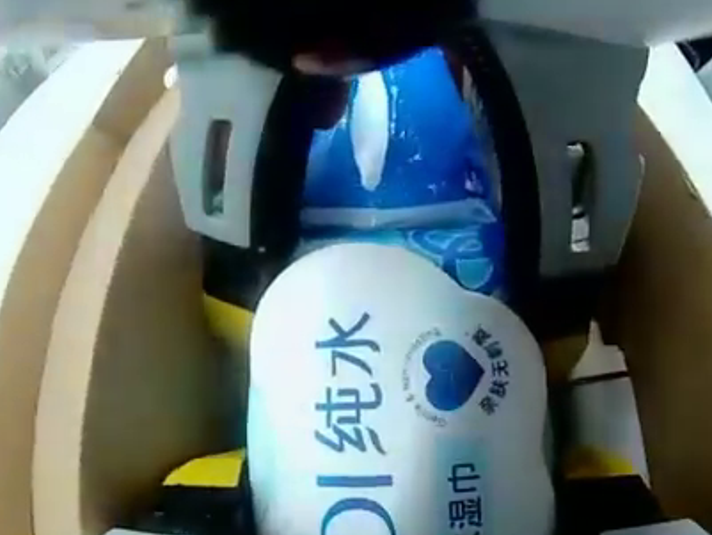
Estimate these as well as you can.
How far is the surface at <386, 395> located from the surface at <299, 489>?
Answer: 3.1 centimeters
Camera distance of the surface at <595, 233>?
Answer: 7.3 centimeters
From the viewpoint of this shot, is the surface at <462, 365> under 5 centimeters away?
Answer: No
